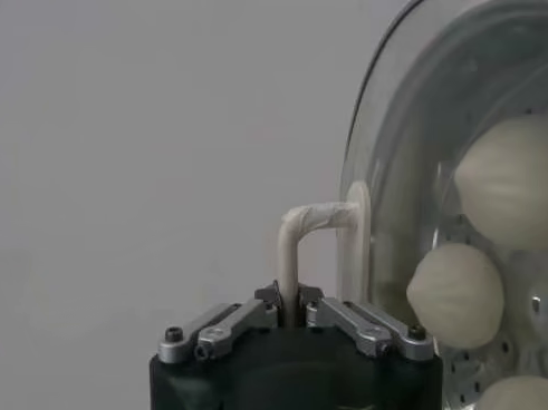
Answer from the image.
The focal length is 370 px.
the spot at (243, 244) range from camera (centimeters) ... 50
the spot at (191, 83) range from camera (centimeters) ... 52
the spot at (180, 54) range from camera (centimeters) ... 52
the spot at (251, 60) range from camera (centimeters) ... 53
the spot at (122, 100) range from camera (centimeters) ... 51
the spot at (484, 293) range from camera (centimeters) ... 25
